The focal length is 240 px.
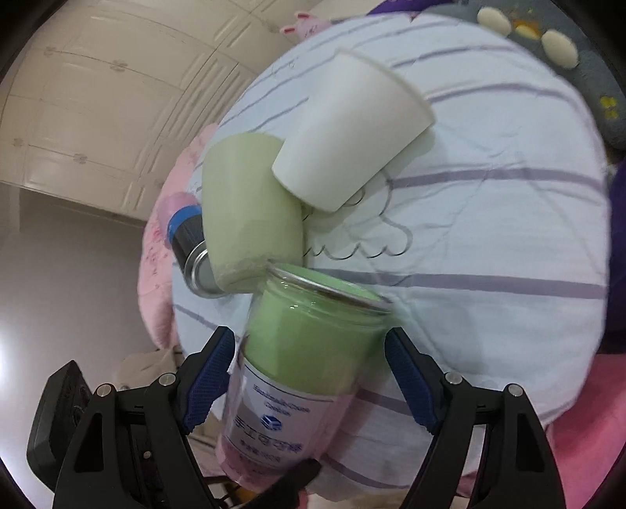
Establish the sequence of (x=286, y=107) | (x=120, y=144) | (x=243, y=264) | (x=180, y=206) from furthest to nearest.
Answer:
(x=120, y=144), (x=180, y=206), (x=286, y=107), (x=243, y=264)

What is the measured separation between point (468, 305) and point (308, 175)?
0.11m

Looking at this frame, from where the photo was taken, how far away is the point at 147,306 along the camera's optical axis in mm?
960

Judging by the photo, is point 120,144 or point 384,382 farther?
point 120,144

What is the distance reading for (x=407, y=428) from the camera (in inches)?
3.92

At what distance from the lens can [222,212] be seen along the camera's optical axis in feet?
0.47

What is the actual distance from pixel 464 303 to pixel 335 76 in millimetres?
130

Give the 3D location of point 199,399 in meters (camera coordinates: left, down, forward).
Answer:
(0.040, 0.048, 0.073)

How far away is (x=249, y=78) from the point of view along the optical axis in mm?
1400

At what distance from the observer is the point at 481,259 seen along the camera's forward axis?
9.6 cm

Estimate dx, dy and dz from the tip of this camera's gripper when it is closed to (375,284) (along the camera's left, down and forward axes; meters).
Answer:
(-0.037, -0.028, 0.006)

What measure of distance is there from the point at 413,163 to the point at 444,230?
48mm

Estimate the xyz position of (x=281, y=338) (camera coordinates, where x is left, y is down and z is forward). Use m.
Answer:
(0.010, 0.026, 0.089)

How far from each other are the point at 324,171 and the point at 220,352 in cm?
10.6

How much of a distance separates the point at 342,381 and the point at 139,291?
51.46 inches

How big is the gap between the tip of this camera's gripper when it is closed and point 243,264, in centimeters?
5.7

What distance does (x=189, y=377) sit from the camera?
0.246 ft

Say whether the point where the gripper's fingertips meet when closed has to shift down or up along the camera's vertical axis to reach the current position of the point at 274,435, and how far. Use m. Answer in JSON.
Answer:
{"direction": "down", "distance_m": 0.038}

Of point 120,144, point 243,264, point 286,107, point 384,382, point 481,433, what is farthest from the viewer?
point 120,144

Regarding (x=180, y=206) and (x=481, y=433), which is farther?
(x=180, y=206)

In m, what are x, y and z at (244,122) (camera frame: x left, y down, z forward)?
(0.096, -0.220, 0.304)

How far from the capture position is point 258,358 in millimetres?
92

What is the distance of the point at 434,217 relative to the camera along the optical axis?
0.382 feet

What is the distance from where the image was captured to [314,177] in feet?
0.42

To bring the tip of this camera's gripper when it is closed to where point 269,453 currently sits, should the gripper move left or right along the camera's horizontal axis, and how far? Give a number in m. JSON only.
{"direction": "left", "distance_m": 0.020}

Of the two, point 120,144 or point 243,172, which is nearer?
point 243,172

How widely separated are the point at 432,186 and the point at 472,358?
0.310 ft
